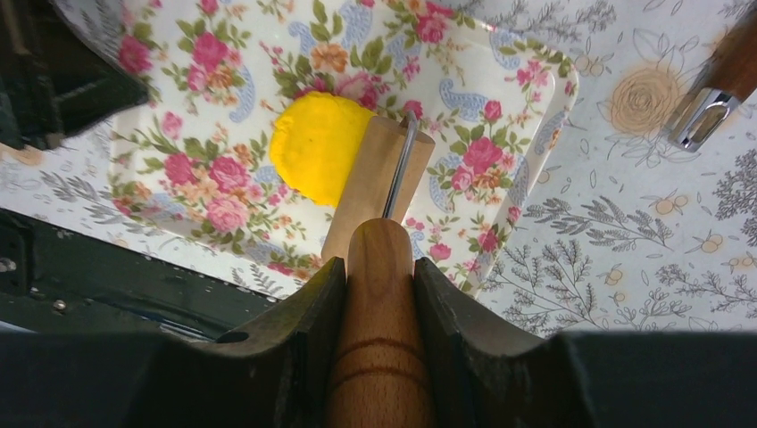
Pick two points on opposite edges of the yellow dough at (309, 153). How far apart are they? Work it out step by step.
Physical size ≈ 6.7 cm
Endpoints: (296, 188), (333, 97)
Apparent size = sqrt((333 - 296)^2 + (188 - 97)^2) = 98 px
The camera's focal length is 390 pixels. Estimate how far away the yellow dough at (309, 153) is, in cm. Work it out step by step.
Depth = focal length * physical size / apparent size = 390 * 6.7 / 98 = 26.7 cm
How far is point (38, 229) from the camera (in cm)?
33.5
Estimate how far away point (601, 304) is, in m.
0.304
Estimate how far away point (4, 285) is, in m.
0.350
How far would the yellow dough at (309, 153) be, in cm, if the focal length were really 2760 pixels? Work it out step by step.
Depth = focal length * physical size / apparent size = 2760 * 6.7 / 98 = 188.7 cm
